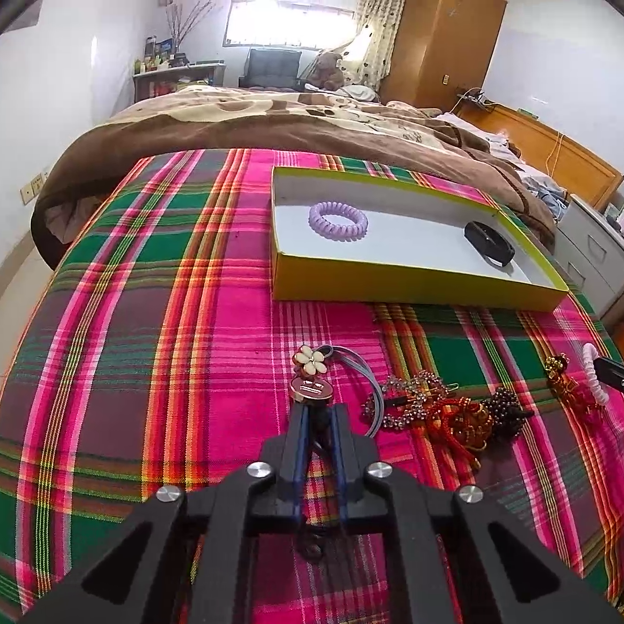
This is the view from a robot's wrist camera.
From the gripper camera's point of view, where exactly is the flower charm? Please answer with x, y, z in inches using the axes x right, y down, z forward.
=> (-0.3, 0.5, 5.6)
